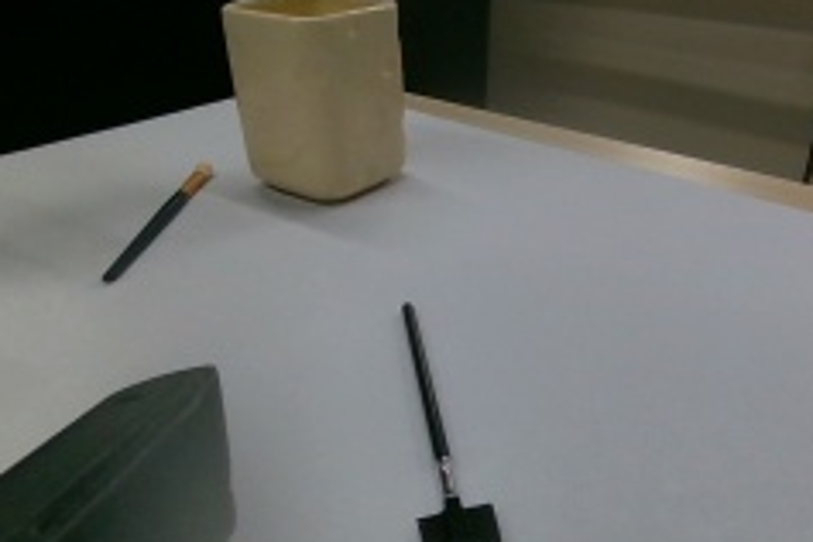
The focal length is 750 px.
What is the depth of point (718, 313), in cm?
35.5
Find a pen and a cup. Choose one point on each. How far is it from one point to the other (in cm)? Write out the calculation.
Pen: at (200, 176), depth ≈ 49.6 cm
Cup: at (310, 42), depth ≈ 40.6 cm
Gap across the image ≈ 11.2 cm
Depth gap = 49.6 − 40.6 = 9.0 cm
Straight-line distance = √(gap across the image² + depth gap²) = √(11.2² + 9.0²) = 14.4 cm
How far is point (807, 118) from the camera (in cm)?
146.1
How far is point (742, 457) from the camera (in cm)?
27.0
